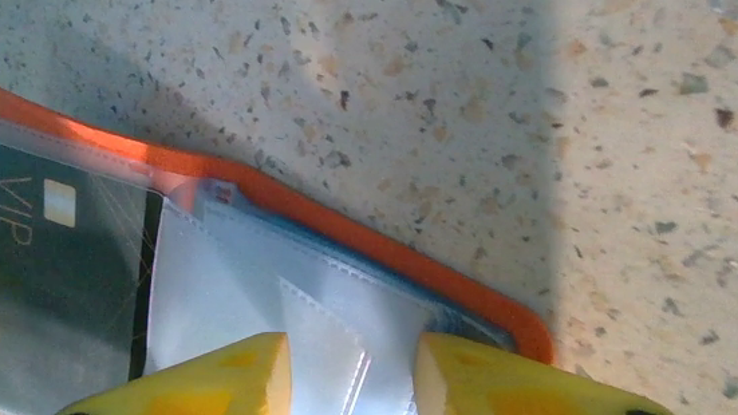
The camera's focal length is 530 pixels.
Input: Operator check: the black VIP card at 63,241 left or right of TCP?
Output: Left.
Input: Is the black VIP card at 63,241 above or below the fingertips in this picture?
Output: Above.
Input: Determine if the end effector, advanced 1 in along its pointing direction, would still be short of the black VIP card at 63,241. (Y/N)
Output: Y.
